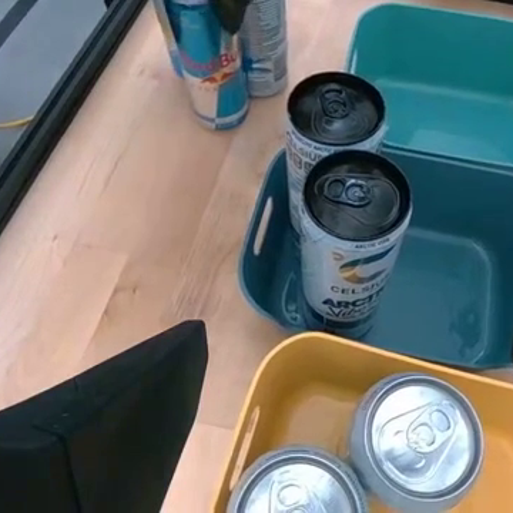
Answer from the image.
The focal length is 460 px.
The in-plane displacement between the gripper axis and the yellow tray at (321, 369) amounts to 1 cm to the left and 12 cm down.
Judging by the wrist camera, the tool tip reaches alignment with the blue bin at (480, 77) by moving up.
Seen from the wrist camera, the teal tray at (480, 250) is offset from the fingertips by 12 cm to the right.
